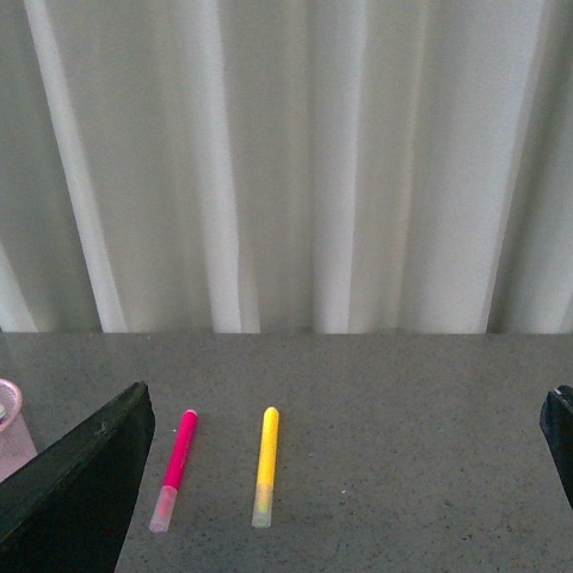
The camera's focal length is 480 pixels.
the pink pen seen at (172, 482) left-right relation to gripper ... left
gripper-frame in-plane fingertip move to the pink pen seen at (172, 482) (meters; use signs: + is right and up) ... (-0.124, -0.290)
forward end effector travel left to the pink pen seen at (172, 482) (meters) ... 0.205
